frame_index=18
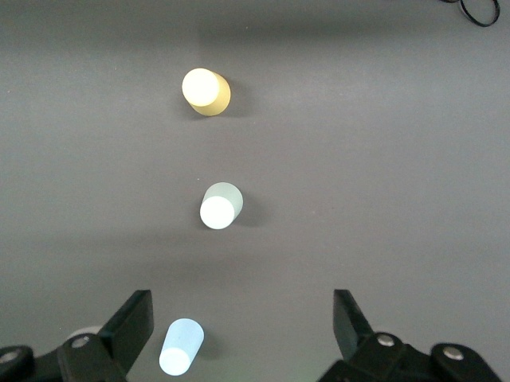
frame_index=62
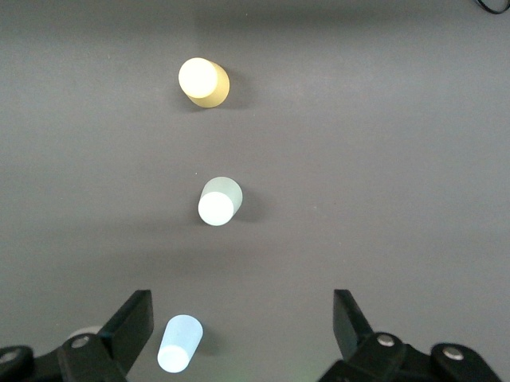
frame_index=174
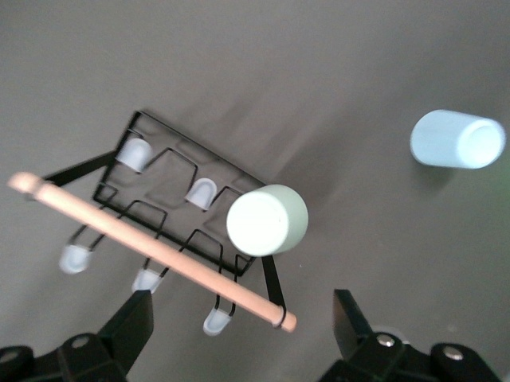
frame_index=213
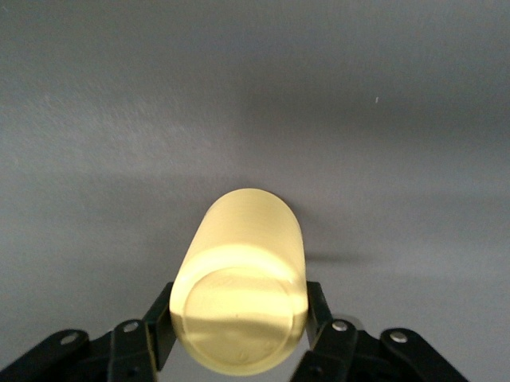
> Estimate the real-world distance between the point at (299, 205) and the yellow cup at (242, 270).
9.9 cm or so.
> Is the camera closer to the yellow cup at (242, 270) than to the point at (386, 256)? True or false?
true
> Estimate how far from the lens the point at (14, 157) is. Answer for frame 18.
I'd estimate 58.3 cm.
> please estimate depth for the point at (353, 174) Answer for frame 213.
It's about 21.0 cm away.
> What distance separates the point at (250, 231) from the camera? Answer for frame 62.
Maybe 59.0 cm.
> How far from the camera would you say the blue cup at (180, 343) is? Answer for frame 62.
Approximately 56.0 cm.
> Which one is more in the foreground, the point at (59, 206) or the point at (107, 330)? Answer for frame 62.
The point at (107, 330) is closest.
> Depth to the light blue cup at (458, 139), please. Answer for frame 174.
It's about 35.0 cm away.
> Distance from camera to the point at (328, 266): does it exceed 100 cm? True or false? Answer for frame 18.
false
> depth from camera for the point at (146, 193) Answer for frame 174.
Estimated at 40.9 cm.
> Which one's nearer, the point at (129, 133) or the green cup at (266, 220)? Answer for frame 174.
That would be the green cup at (266, 220).
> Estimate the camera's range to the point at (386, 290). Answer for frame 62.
Roughly 61.3 cm from the viewpoint.
